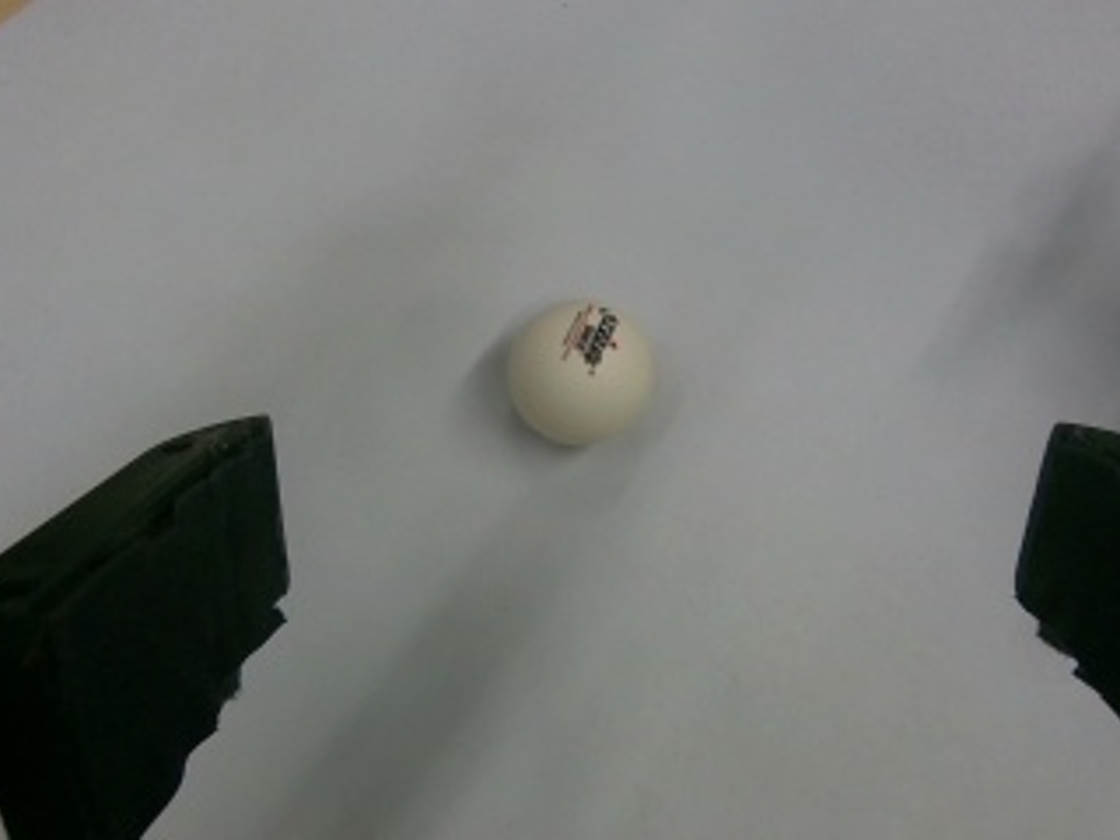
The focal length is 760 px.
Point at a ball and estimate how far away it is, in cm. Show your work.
Pixel: (579, 372)
Opposite edges: (509, 374), (652, 374)
Apparent span = 652 − 509 = 143 px
True span ≈ 3.8 cm
Distance = focal length × true span ÷ apparent span = 760 × 3.8 ÷ 143 = 20.2 cm
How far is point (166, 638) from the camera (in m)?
0.068
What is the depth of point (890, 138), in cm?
27.7
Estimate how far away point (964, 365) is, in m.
0.252
